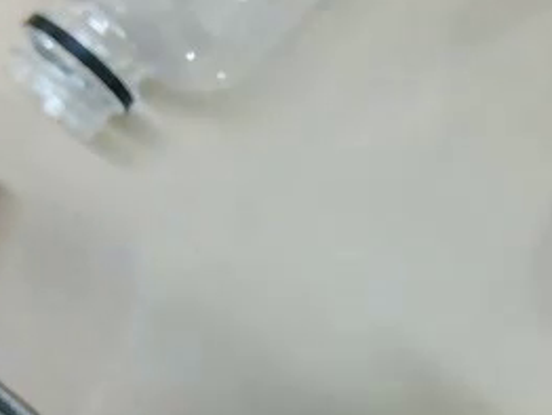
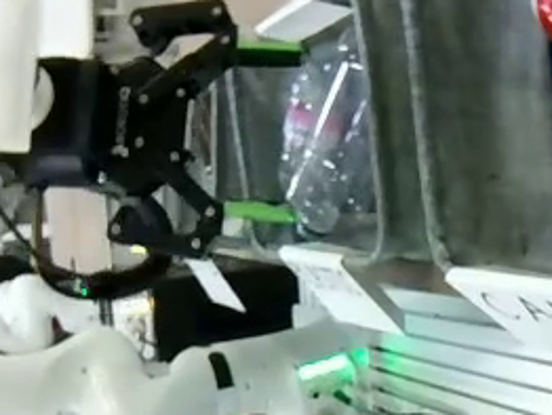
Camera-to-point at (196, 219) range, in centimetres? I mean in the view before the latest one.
25.4 cm

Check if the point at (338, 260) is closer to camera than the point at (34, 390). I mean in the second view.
Yep

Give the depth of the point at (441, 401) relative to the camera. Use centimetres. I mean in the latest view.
89.1 cm

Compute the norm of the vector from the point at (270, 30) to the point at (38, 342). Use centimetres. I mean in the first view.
13.3 cm

